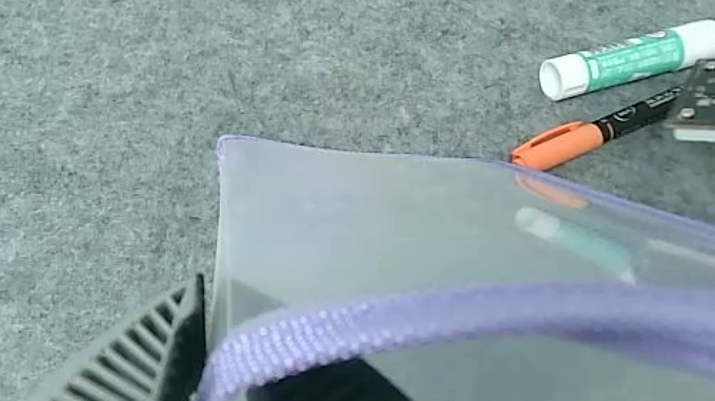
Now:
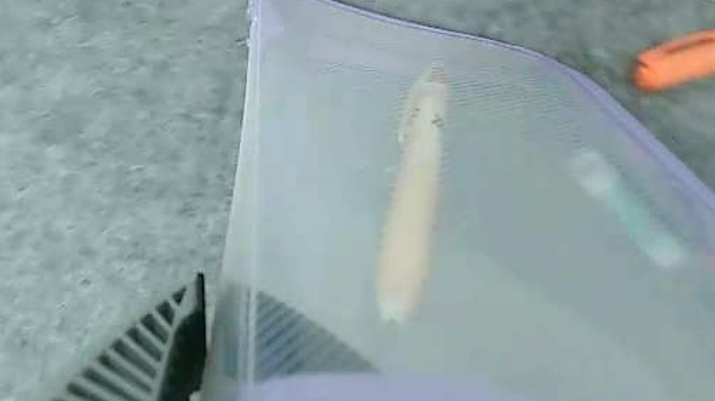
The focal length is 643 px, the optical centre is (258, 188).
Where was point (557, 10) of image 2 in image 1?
[436, 128]
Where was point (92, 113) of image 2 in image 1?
[43, 269]
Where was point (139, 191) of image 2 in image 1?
[88, 334]
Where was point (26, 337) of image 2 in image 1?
out of view
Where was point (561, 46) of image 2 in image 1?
[446, 155]
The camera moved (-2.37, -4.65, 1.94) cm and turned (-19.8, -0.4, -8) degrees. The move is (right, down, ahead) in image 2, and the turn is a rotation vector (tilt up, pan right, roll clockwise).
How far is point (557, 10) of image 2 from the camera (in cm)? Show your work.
Same point in image 1: (436, 128)
Lens distortion: small
With the camera's turn undone = (436, 128) rotated by (19.8, 0.4, 8) degrees = (481, -83)
Parallax in y = -83 − 10 = -93 px
Pixels from centre = -83 − 188 = -271 px
Depth = (focal length × move down − pixels from centre × move ahead) / parallax = (643 × (-4.65) − (-271) × 1.94) / (-93) = (-2989.95 − (-525.74)) / (-93) = -2464.21 / (-93) = 26.5 cm
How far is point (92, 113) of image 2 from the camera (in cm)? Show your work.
Same point in image 1: (43, 269)
Lens distortion: small
With the camera's turn undone = (43, 269) rotated by (19.8, 0.4, 8) degrees = (49, 13)
Parallax in y = 13 − 113 = -100 px
Pixels from centre = 13 − 188 = -175 px
Depth = (focal length × move down − pixels from centre × move ahead) / parallax = (643 × (-4.65) − (-175) × 1.94) / (-100) = (-2989.95 − (-339.5)) / (-100) = -2650.45 / (-100) = 26.5 cm
